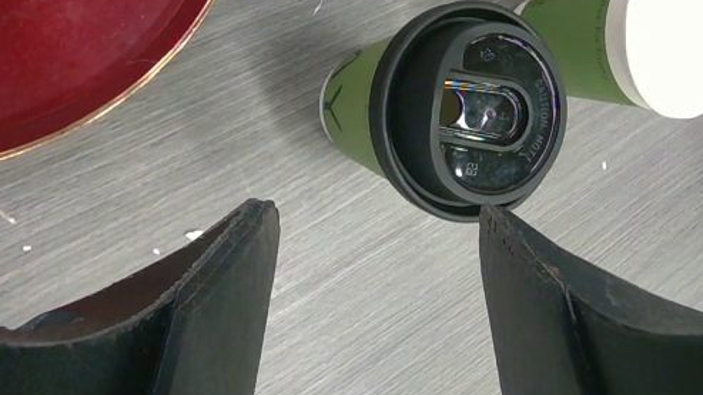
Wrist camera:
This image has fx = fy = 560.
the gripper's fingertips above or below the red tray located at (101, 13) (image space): Below.
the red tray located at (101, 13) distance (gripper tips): 185 mm.
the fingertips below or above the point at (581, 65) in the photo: Below.
